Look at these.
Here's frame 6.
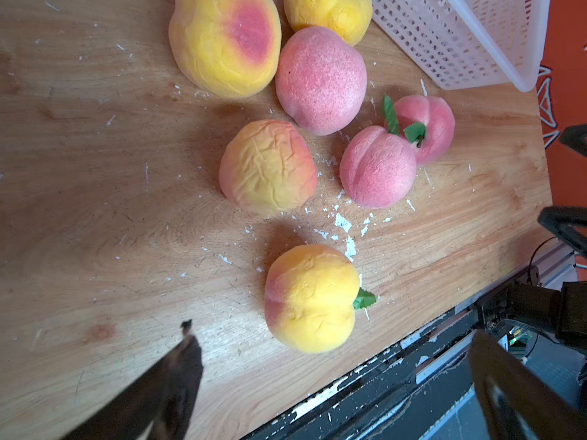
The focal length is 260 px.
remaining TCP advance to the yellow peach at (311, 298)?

~70 mm

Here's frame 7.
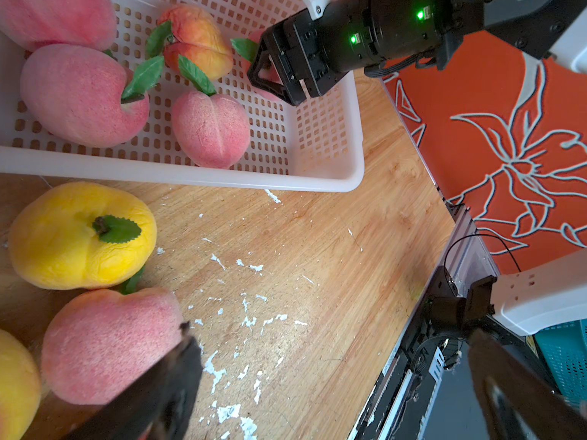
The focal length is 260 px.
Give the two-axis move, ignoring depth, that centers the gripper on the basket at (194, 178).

left: 97 mm and up: 18 mm

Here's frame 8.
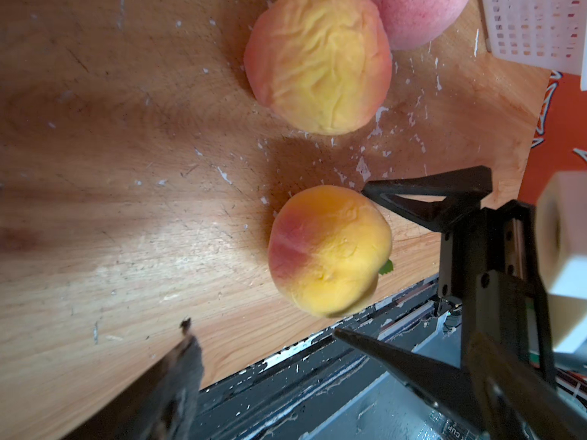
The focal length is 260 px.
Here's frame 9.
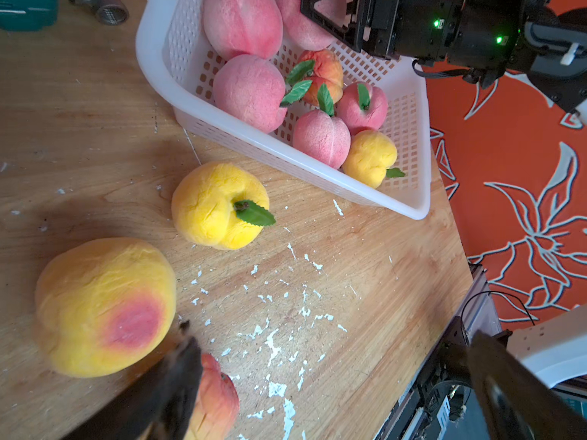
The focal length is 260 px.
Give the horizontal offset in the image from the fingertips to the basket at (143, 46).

left: 114 mm

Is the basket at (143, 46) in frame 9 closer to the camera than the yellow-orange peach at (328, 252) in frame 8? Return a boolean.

false

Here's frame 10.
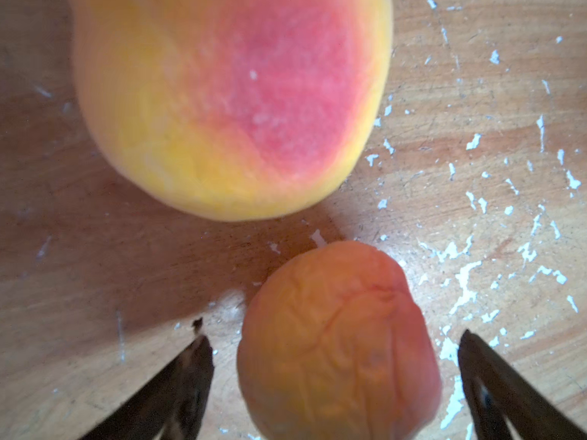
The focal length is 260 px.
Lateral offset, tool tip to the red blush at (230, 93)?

left: 16 mm

